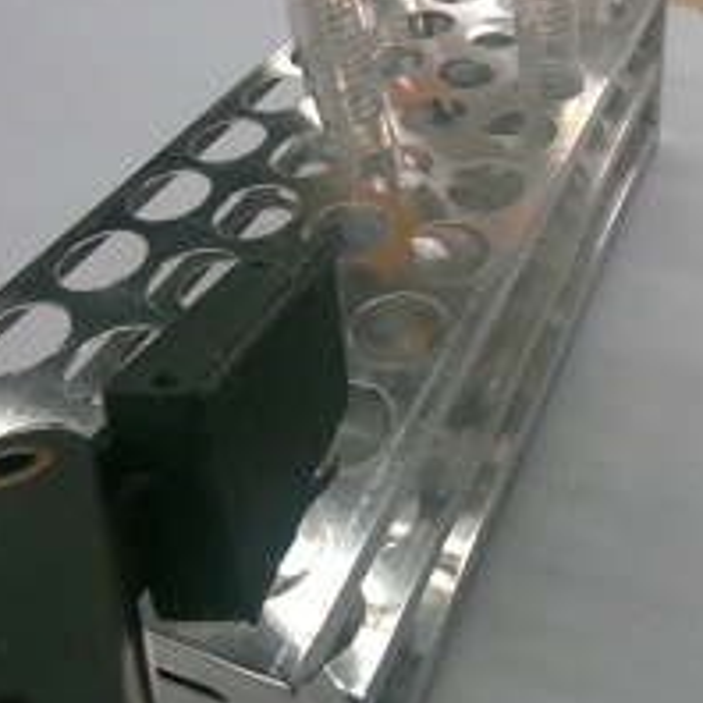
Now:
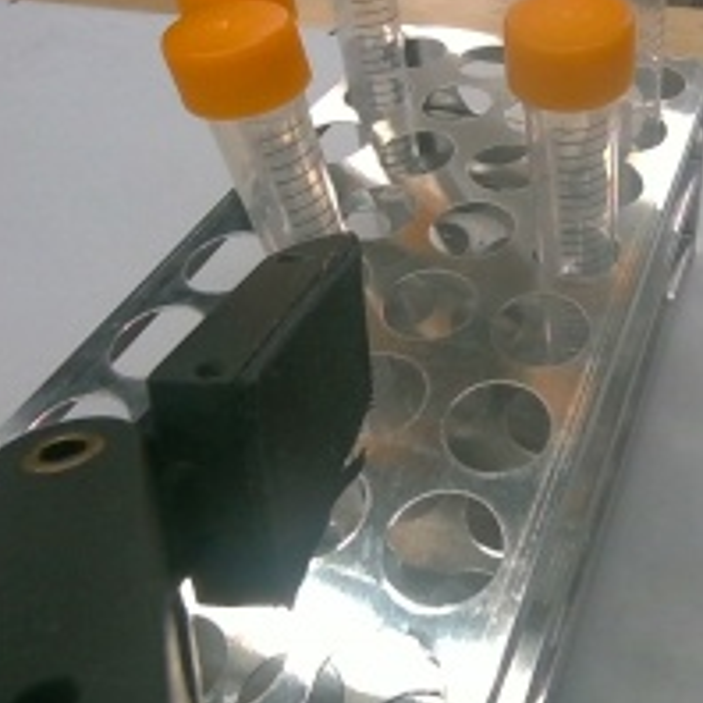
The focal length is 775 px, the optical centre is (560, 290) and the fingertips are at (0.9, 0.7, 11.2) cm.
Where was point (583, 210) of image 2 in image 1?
[553, 34]
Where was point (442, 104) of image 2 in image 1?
out of view
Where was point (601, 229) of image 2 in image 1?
[568, 54]
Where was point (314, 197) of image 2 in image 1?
[349, 23]
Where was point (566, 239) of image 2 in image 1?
[539, 59]
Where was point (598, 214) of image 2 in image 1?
[565, 40]
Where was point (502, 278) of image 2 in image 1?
[493, 101]
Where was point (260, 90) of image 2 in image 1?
out of view
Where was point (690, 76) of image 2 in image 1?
out of view
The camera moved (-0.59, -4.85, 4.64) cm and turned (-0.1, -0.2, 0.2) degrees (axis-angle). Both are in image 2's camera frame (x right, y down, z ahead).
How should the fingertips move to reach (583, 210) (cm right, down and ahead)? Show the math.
Same point in image 1: (553, 34)
Lens distortion: small
Corrected for the turn = (553, 34) rotated by (0.1, 0.2, -0.2) degrees = (555, 33)
Disparity in y = 33 − 210 = -177 px
Pixels from centre = 33 − 290 = -257 px
Depth = (focal length × move down − pixels from centre × move ahead) / disparity = (775 × (-4.85) − (-257) × 4.64) / (-177) = (-3758.75 − (-1192.48)) / (-177) = -2566.27 / (-177) = 14.5 cm
Right of the camera = (x − centre x) × depth / focal length = (583 − 560) × 14.5 / 775 = 0.4 cm
Down from the camera = (y − centre y) × depth / focal length = (210 − 290) × 14.5 / 775 = -1.5 cm
From the fingertips = (right, down, depth) − fingertips = (0.4, -1.5, 14.5) − (0.9, 0.7, 11.2) = (-0.5, -2.2, 3.3) cm
Between the fingers? no
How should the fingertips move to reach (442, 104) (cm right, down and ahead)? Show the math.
Same point in image 1: out of view, so can't triangulate
Depth ≈ 20.9 cm
Right of the camera = (x − centre x) × depth / focal length = (442 − 560) × 20.9 / 775 = -3.2 cm
Down from the camera = (y − centre y) × depth / focal length = (104 − 290) × 20.9 / 775 = -5.0 cm
From the fingertips = (right, down, depth) − fingertips = (-3.2, -5.0, 20.9) − (0.9, 0.7, 11.2) = (-4.1, -5.7, 9.7) cm
Between the fingers? no
